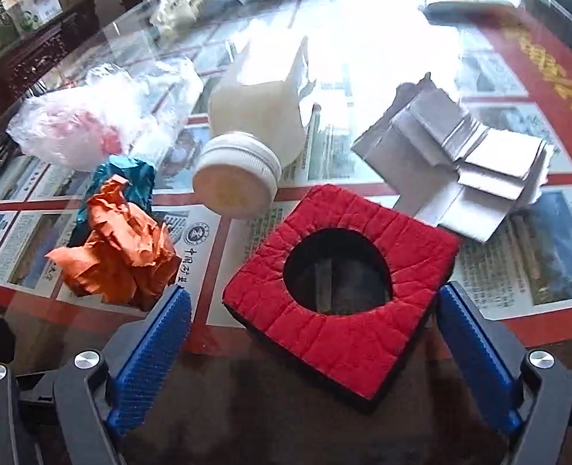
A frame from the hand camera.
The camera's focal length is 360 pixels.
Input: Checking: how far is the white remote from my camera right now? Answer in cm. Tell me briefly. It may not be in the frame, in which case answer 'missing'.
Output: missing
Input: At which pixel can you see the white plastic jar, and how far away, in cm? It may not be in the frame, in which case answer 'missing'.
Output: (250, 128), 16.4 centimeters
